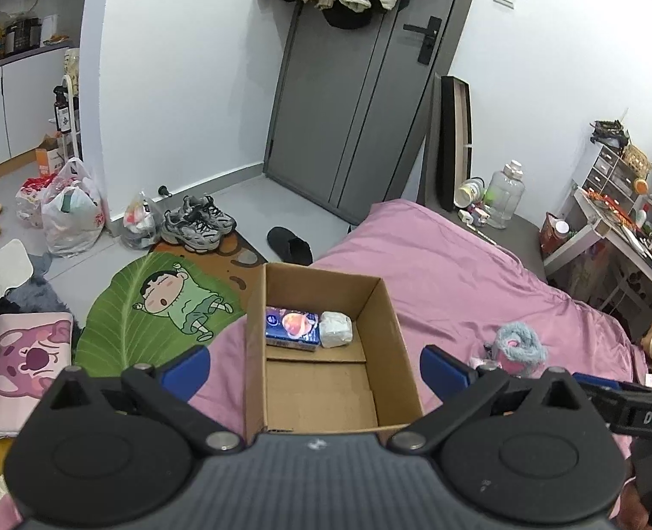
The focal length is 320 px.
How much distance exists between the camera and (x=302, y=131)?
1.505 metres

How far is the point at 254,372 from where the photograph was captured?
0.972ft

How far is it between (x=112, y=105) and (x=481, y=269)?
1.208 m

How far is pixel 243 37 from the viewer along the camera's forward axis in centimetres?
107.6

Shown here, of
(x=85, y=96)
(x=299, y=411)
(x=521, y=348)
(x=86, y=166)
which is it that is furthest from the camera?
(x=86, y=166)

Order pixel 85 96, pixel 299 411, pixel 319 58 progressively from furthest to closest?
pixel 319 58, pixel 85 96, pixel 299 411

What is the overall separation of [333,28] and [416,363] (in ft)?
4.579

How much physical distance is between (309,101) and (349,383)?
54.62 inches

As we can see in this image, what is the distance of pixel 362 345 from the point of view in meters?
0.428

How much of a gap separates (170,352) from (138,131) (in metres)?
0.804

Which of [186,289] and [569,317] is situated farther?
[186,289]

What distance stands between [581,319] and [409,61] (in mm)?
1094

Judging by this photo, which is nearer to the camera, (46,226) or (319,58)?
(46,226)

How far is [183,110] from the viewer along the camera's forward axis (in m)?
1.080

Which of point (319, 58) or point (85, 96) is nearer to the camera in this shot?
point (85, 96)

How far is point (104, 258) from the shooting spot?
39.12 inches

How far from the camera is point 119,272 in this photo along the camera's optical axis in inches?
38.08

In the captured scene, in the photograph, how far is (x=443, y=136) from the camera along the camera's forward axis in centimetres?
83.2

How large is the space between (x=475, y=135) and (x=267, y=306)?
109.2 cm

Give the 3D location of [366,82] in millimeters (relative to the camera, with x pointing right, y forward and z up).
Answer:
(179, 1207, 784)

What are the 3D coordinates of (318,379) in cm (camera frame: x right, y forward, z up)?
(-0.8, 37.7, -14.1)

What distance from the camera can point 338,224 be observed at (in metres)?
1.547

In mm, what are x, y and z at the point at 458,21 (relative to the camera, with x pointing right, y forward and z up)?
(507, 867, 923)
